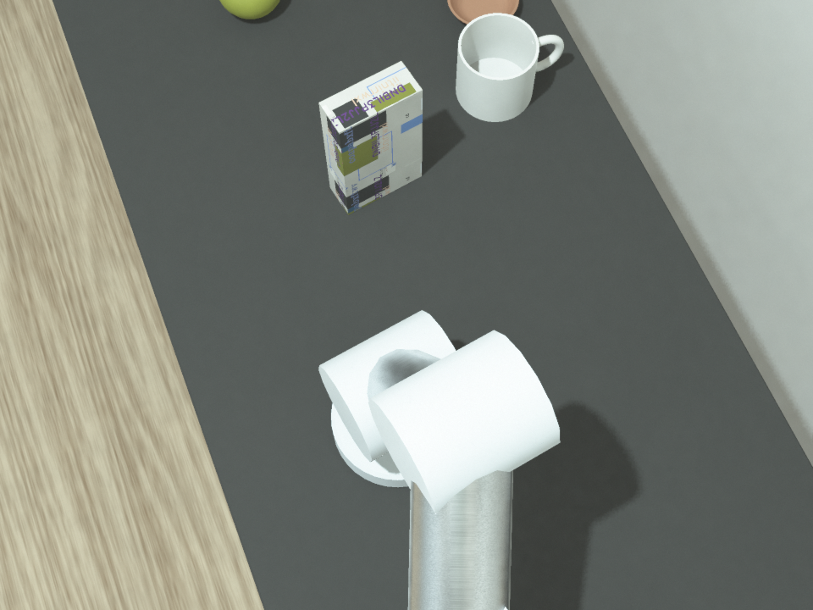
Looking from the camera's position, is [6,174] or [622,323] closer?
[622,323]

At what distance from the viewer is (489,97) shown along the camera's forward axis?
1.302m

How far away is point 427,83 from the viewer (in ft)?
4.487

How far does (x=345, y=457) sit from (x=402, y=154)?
0.329 m

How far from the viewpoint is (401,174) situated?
128.6 cm

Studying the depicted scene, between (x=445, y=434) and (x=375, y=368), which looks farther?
(x=375, y=368)

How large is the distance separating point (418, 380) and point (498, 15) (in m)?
0.582

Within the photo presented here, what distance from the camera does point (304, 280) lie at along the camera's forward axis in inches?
49.87

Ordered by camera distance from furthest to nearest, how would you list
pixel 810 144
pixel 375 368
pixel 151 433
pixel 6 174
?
pixel 6 174 > pixel 151 433 > pixel 810 144 > pixel 375 368

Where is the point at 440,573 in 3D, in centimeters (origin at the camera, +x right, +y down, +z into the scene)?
(2.5, 19.9, 86.5)

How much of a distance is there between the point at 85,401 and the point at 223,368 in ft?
3.127

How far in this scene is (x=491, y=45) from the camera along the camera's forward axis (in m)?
1.354

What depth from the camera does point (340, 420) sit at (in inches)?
45.89

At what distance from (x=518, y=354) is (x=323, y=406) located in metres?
0.389

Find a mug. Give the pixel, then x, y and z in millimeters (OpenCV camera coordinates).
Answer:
(500, 58), at (110, -290, 1376)

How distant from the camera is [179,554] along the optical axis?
1.981 m

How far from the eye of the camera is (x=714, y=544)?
1149mm

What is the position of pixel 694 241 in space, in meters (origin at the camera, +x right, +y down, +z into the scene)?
(0.485, -0.106, 1.976)
